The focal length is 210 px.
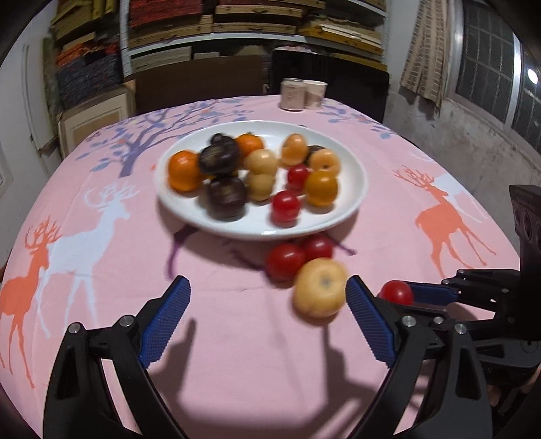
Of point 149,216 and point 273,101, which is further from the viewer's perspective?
point 273,101

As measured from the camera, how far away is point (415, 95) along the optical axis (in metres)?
1.075

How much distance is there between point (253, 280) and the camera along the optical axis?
0.168m

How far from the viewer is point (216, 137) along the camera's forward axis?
0.718 ft

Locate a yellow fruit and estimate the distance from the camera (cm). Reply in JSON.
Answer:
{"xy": [320, 287], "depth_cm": 13.4}

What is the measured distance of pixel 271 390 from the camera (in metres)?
0.106

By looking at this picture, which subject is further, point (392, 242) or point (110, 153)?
point (110, 153)

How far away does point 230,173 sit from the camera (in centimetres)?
19.0

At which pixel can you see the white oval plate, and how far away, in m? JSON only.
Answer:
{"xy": [351, 169], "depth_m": 0.253}

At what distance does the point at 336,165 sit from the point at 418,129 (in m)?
1.581

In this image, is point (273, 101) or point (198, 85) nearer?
point (273, 101)

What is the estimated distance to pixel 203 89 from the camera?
106.0 centimetres

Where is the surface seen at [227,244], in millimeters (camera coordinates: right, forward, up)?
(-38, 193, -20)

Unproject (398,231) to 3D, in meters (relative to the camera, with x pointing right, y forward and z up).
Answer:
(0.156, 0.213, -0.011)

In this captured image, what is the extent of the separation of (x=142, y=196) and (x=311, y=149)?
0.235 m

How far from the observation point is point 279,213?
0.615 feet

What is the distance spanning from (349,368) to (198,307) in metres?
0.125

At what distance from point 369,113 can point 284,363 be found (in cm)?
178.4

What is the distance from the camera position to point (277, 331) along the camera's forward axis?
138 mm
